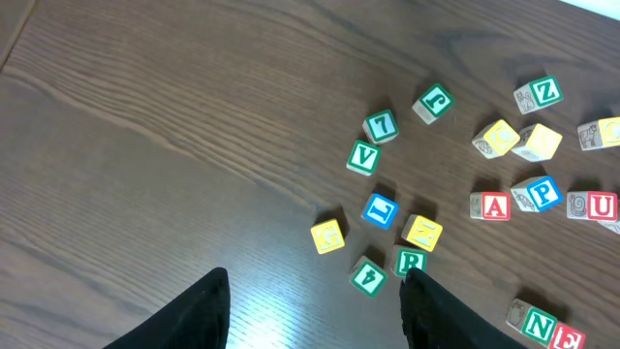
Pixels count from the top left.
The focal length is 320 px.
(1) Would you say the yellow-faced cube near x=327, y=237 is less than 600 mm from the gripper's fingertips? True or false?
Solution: True
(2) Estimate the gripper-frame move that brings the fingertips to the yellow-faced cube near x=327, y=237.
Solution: Right by 17 mm, then down by 140 mm, then forward by 206 mm
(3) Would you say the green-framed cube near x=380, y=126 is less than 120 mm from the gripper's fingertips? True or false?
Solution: False
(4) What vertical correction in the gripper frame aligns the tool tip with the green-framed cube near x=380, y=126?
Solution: Down by 34 mm
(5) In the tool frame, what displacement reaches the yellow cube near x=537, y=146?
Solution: Right by 244 mm, then down by 49 mm, then forward by 247 mm
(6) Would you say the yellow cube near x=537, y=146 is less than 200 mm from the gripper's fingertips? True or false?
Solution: False
